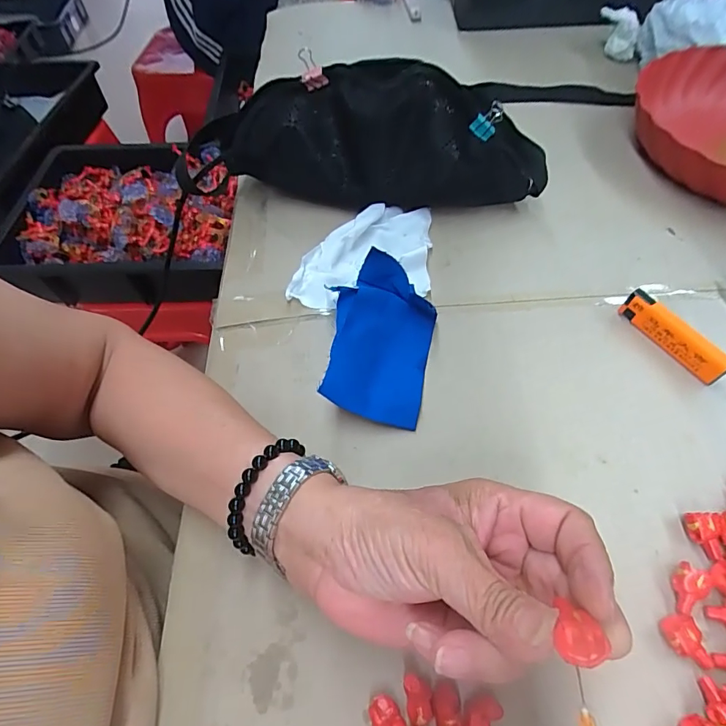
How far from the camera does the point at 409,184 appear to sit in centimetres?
39.1

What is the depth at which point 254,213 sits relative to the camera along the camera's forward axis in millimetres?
440

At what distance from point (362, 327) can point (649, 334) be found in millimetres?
212

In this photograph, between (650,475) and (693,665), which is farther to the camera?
(650,475)

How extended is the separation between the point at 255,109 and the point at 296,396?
0.245 m

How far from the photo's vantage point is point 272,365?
33.6 cm

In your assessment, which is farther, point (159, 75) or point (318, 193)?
point (159, 75)

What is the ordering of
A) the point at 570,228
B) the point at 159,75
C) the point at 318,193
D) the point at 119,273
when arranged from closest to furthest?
the point at 570,228 < the point at 318,193 < the point at 119,273 < the point at 159,75

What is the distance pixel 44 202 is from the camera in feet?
2.383

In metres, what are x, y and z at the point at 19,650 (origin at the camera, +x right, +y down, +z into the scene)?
(-0.137, 0.115, 0.181)

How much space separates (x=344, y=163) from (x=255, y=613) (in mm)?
355

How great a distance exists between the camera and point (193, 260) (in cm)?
64.5

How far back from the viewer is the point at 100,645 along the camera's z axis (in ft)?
0.663

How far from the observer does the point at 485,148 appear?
1.274 ft

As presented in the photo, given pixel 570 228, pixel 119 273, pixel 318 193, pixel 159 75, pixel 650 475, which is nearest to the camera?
pixel 650 475

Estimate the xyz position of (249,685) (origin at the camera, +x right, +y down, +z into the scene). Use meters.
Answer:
(-0.059, 0.168, 0.232)

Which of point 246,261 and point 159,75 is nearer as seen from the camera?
point 246,261

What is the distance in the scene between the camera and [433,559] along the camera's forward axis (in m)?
0.170

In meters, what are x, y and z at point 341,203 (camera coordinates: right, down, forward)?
(-0.019, -0.148, 0.422)

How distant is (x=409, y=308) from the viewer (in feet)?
1.089

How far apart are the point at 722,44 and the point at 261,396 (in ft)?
2.031

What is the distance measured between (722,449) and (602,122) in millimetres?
385

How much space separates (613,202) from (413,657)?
0.407 metres
